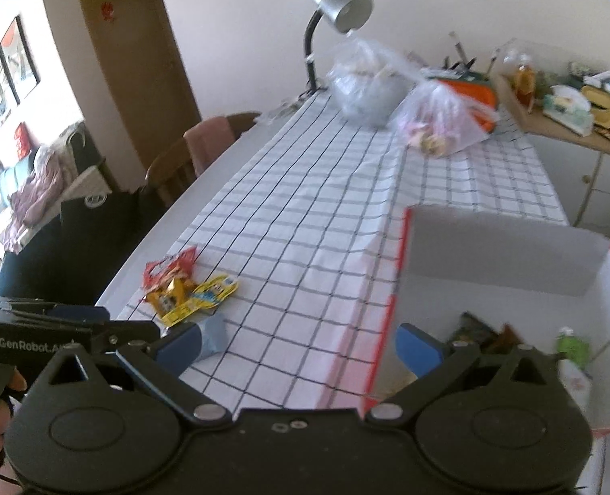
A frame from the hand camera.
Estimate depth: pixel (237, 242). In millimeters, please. 480 millimeters
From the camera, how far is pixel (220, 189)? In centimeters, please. 62.2 centimeters
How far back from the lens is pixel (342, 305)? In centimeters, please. 36.0 centimeters
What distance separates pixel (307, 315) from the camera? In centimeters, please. 35.9 centimeters
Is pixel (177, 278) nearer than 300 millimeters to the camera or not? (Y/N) N
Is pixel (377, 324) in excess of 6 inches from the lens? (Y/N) Y
